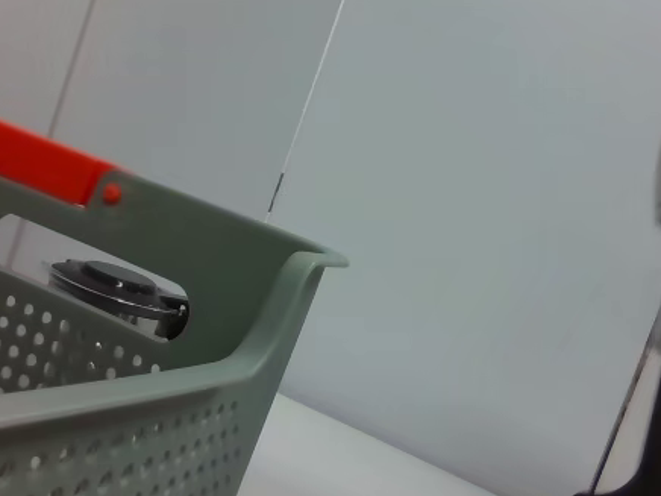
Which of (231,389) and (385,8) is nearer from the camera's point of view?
(231,389)

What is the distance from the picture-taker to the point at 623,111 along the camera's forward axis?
81.6 cm

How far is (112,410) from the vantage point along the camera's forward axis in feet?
0.667

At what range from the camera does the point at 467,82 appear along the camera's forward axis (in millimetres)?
873

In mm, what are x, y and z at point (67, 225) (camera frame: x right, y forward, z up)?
(-116, 407, 10)

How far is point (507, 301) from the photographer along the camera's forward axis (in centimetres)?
84.2

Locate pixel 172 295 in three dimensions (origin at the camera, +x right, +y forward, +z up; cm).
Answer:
(-9.6, 55.9, -2.9)

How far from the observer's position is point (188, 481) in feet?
0.913

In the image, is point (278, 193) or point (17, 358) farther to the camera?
point (278, 193)

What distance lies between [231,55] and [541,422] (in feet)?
1.482

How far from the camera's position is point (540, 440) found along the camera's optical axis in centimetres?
82.2

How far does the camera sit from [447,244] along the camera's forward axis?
868 millimetres

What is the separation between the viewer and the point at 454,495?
77.2cm

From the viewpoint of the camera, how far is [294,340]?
0.328m

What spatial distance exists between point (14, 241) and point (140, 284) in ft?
0.329

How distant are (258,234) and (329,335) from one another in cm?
54.3

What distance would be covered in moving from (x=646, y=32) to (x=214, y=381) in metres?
0.680

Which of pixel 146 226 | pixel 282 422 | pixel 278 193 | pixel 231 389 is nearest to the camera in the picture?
pixel 231 389

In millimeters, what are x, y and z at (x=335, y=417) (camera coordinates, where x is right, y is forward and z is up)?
(5, 895, -165)

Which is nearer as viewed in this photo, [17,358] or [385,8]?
[17,358]

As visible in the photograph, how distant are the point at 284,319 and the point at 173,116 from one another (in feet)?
2.193

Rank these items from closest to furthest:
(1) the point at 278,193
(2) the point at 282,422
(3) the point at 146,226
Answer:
(3) the point at 146,226
(2) the point at 282,422
(1) the point at 278,193

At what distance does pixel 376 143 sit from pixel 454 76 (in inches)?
3.79
